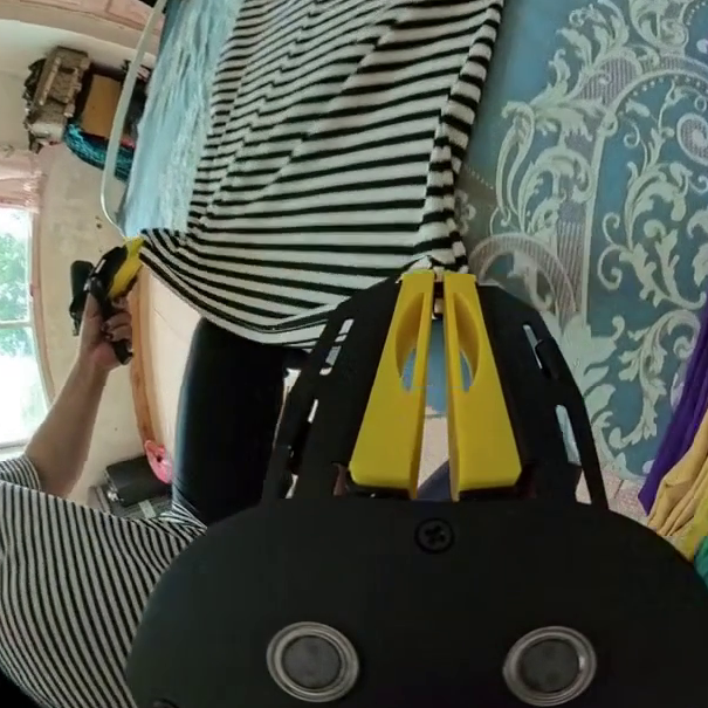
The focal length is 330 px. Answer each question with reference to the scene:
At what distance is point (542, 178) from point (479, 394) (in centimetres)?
18.0

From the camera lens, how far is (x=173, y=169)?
591mm

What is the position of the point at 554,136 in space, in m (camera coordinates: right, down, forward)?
(0.127, -0.141, 0.154)

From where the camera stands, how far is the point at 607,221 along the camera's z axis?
146 millimetres

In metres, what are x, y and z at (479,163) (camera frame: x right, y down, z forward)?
(0.086, -0.135, 0.194)

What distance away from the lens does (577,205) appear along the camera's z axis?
6.16 inches

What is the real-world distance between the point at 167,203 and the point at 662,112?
80.9 cm

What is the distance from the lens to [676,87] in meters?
0.086

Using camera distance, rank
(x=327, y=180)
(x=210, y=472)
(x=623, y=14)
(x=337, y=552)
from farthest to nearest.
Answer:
(x=210, y=472) → (x=327, y=180) → (x=623, y=14) → (x=337, y=552)

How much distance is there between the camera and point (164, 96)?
650 millimetres

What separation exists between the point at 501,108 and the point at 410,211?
107 mm

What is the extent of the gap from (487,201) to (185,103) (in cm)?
73.1

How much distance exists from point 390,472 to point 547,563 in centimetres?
3.4

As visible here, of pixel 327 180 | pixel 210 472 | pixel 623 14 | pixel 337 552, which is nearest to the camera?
pixel 337 552

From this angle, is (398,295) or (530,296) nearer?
(398,295)

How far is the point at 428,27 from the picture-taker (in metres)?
0.182

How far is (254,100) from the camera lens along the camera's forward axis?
35.6cm

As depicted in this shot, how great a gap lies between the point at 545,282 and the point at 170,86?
39.31 inches

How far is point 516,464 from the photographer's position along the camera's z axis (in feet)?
0.201

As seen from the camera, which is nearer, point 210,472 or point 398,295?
point 398,295

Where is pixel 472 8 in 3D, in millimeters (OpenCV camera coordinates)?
(79, -279, 155)

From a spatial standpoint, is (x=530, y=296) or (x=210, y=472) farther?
(x=210, y=472)

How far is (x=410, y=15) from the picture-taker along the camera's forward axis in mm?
183
